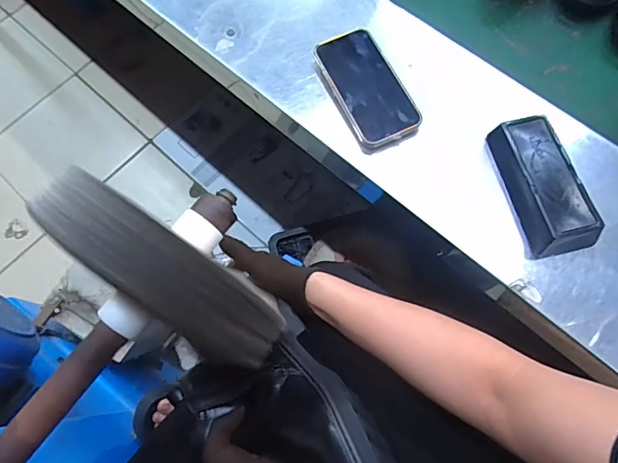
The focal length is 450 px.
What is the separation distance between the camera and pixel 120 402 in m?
0.87

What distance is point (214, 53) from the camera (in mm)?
615

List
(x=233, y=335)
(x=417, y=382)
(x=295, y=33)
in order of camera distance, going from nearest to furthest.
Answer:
(x=233, y=335), (x=417, y=382), (x=295, y=33)

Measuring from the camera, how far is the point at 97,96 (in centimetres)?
150.0

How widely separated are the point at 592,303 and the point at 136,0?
0.71m

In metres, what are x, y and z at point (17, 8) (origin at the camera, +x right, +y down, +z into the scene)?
(-1.083, -0.827, 1.662)

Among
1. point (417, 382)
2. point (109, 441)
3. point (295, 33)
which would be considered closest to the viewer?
point (417, 382)

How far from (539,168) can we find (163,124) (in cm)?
124.7

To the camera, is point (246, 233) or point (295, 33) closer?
point (295, 33)

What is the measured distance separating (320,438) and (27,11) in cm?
190.9

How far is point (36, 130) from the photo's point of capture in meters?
1.45

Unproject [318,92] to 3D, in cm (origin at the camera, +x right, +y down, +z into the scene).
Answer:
(1.3, -18.5, 59.5)

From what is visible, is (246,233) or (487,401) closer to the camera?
(487,401)

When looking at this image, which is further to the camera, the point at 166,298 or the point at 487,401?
the point at 487,401

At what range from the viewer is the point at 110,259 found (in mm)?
318

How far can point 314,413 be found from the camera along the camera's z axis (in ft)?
1.33

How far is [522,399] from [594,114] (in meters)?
0.42

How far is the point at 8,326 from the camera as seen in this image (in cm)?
66.7

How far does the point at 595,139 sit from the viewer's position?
0.52 meters

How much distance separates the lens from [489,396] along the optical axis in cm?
37.7

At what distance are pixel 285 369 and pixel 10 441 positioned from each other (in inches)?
9.72

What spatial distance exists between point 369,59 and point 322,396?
41.0 cm

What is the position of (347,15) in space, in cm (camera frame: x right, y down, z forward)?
(5.4, -29.9, 61.9)
